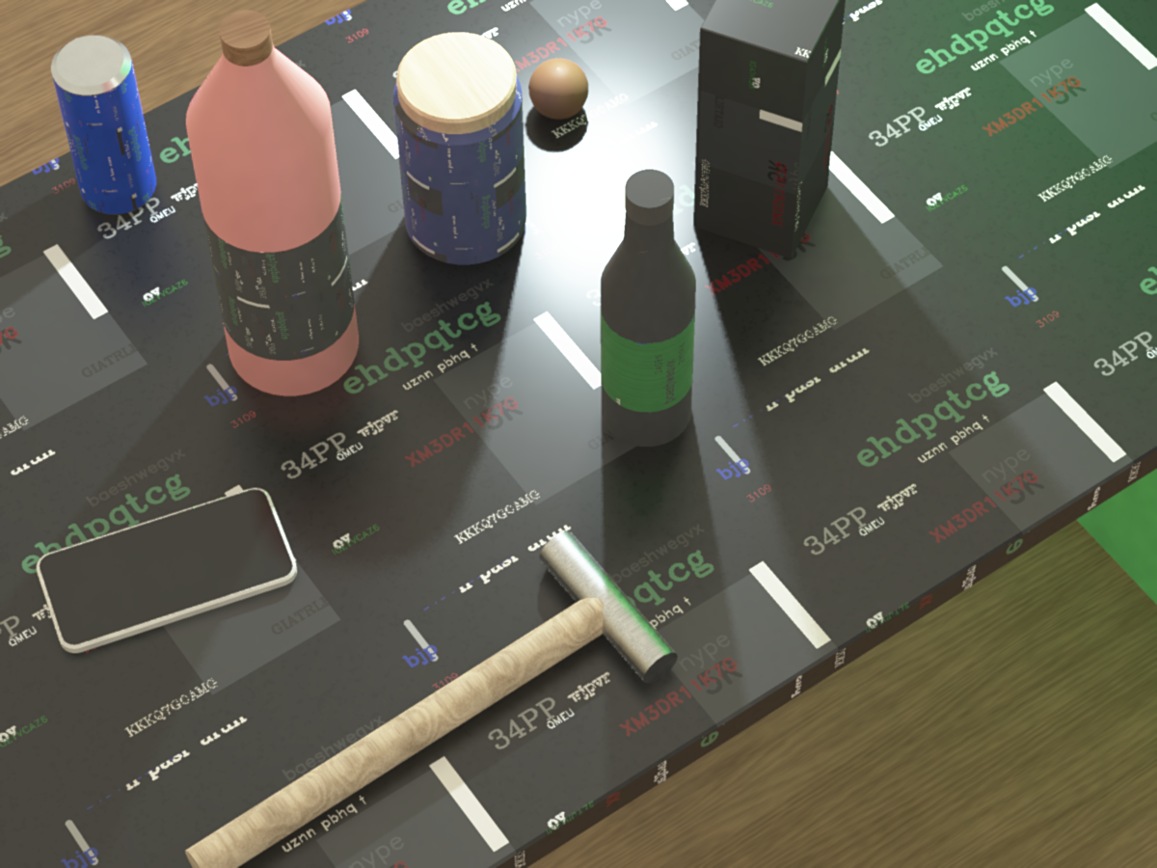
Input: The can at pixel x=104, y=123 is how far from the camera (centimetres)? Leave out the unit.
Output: 193
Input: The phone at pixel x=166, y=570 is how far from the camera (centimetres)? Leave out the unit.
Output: 184
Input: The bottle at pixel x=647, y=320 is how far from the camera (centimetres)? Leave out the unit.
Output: 179
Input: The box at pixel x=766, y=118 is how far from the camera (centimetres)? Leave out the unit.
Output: 188
